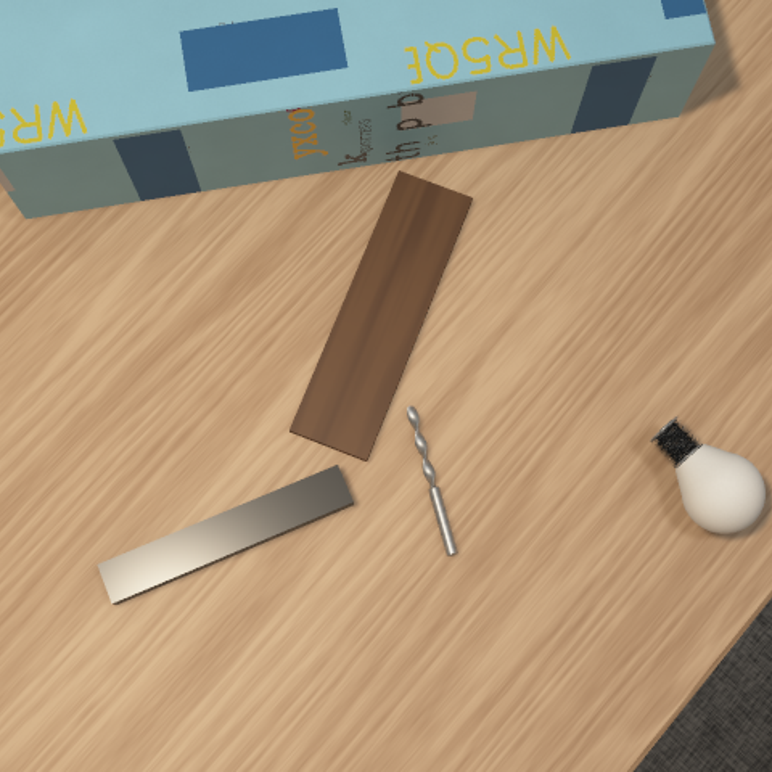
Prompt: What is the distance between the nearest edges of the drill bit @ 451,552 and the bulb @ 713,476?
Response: approx. 78 millimeters

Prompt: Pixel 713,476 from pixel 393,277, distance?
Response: approx. 140 millimeters

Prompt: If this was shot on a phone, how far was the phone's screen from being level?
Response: approx. 14 degrees

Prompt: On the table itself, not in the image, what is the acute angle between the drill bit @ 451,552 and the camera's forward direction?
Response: approx. 16 degrees

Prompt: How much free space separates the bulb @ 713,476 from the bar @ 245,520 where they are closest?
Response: approx. 109 millimeters

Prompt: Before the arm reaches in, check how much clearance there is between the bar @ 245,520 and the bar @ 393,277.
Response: approx. 6 millimeters

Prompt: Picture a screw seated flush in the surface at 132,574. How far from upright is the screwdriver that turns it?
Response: approx. 0 degrees

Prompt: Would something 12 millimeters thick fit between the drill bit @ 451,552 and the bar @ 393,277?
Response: nope

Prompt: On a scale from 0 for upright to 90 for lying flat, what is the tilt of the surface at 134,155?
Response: approx. 0 degrees

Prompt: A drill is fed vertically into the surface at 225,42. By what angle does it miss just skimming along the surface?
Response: approx. 90 degrees

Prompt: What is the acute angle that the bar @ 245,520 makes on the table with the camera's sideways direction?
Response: approx. 23 degrees

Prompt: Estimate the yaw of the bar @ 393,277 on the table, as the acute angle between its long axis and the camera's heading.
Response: approx. 21 degrees

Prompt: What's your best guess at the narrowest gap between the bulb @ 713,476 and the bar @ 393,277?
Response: approx. 94 millimeters

